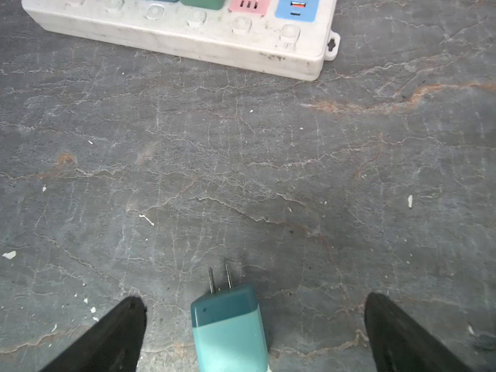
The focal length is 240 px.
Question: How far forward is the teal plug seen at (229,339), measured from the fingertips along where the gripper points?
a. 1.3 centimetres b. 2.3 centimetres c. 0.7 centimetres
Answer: b

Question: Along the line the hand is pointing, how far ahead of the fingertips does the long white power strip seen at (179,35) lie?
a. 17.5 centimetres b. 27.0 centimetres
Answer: a

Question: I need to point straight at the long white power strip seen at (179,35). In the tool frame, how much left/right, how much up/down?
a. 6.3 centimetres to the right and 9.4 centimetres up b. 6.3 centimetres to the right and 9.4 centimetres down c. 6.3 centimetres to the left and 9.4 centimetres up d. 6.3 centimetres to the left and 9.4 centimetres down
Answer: c

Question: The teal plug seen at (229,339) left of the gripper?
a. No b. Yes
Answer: b

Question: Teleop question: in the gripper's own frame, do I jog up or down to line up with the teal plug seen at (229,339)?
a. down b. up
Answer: a

